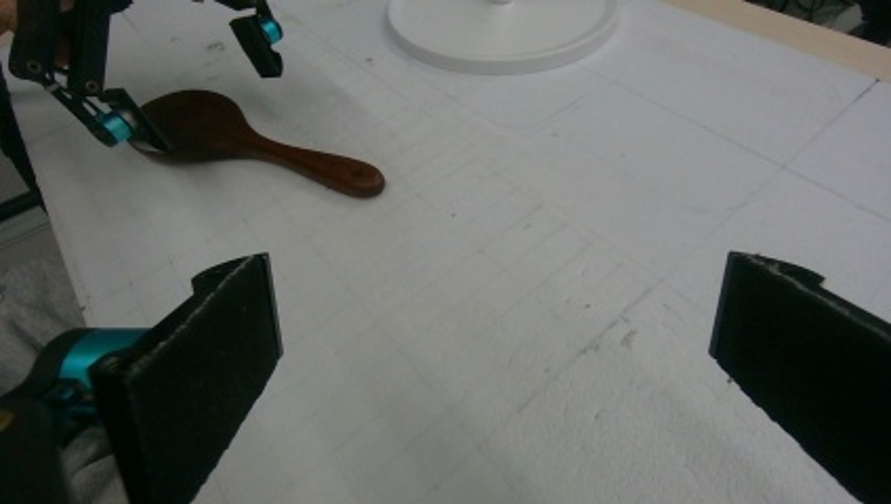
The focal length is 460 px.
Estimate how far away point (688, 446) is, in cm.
18.8
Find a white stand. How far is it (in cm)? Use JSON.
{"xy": [492, 36], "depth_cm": 37.5}
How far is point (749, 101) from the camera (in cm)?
31.5
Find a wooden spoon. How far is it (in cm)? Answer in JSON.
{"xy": [198, 120], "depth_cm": 33.2}
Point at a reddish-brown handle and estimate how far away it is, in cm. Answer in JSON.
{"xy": [345, 173], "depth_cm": 28.8}
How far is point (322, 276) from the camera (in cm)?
25.6
